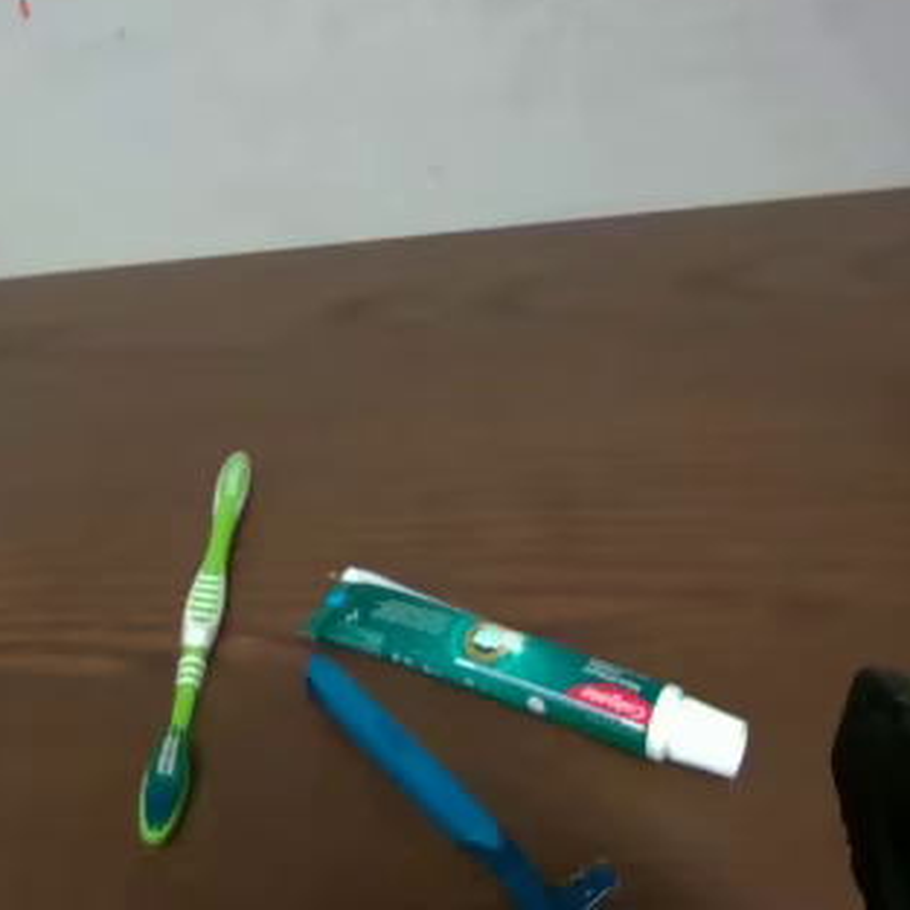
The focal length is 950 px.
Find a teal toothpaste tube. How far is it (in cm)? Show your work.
Location: (379, 617)
Endpoints: (327, 599), (743, 750)
Size in the image = sqrt((743 - 327)^2 + (750 - 599)^2) = 443 px
Actual size: about 14.0 cm
Distance from the camera = focal length * actual size / size in the image = 950 * 14.0 / 443 = 30.0 cm
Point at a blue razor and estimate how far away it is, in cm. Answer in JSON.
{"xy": [361, 716], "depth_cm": 28.1}
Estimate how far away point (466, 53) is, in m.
0.55
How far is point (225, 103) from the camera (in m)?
0.56
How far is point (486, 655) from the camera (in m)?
0.29
